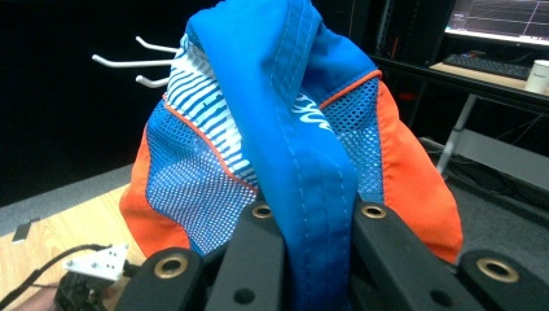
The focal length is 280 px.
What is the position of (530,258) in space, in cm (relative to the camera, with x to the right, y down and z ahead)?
(119.4, 48.2, 130.5)

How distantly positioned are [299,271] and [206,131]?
63mm

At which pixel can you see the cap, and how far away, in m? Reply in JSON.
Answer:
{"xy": [304, 195], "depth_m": 0.070}

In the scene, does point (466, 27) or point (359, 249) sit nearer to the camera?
point (359, 249)

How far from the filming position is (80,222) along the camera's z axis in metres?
0.59

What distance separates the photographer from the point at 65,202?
4.275ft

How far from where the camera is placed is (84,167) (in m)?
1.42

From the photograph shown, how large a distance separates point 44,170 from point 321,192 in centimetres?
163.6

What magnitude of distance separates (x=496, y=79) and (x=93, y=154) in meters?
1.84

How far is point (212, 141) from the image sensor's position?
0.11 metres

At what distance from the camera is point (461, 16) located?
4.542 ft

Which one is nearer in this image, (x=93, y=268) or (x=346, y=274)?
(x=346, y=274)

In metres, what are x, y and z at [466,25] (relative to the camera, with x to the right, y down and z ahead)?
(0.955, -0.643, 1.383)

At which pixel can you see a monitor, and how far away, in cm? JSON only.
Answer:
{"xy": [500, 20], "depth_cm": 129.4}

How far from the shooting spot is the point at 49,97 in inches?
46.90

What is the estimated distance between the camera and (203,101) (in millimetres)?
109

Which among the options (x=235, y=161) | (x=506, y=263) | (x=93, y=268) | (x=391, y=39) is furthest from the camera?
(x=391, y=39)

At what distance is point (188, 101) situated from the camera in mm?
112

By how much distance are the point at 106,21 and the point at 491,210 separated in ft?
7.10
